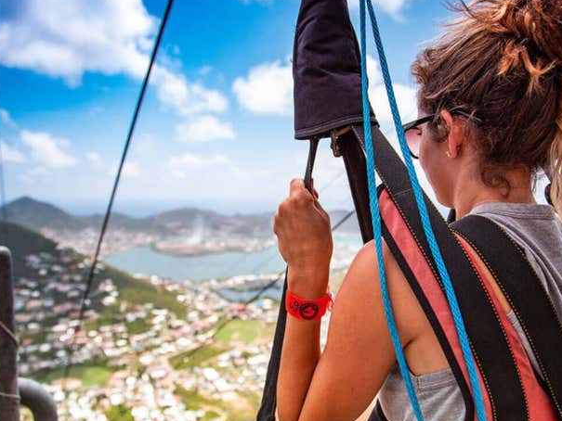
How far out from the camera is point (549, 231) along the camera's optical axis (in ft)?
1.72

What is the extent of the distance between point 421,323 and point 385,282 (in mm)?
64

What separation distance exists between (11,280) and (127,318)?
16.3 metres

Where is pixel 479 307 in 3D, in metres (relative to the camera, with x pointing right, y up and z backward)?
(0.22, -0.11, -0.42)

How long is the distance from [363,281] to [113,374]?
15899mm

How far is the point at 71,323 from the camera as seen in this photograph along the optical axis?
18063 millimetres

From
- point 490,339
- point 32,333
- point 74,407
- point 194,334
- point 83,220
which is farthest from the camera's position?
point 83,220

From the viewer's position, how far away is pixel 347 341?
1.55ft

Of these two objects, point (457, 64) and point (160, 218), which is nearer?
point (457, 64)

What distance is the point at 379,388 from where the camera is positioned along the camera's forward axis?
497mm

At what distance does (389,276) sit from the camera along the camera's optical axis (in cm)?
46

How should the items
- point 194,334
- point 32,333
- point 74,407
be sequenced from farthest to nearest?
point 32,333
point 194,334
point 74,407

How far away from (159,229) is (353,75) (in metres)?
16.8

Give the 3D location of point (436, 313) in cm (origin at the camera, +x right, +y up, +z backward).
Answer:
(17, -12, -42)

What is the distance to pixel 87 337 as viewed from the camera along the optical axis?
48.3ft

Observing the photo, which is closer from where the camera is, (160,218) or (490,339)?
(490,339)

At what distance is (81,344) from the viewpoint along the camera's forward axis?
47.6 feet

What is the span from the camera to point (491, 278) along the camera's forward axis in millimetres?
448

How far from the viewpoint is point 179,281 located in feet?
52.4

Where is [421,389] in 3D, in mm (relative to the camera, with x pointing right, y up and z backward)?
(173, -221, -467)

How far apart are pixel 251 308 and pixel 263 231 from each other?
240cm

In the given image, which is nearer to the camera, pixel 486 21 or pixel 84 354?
pixel 486 21

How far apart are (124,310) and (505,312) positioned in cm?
1730
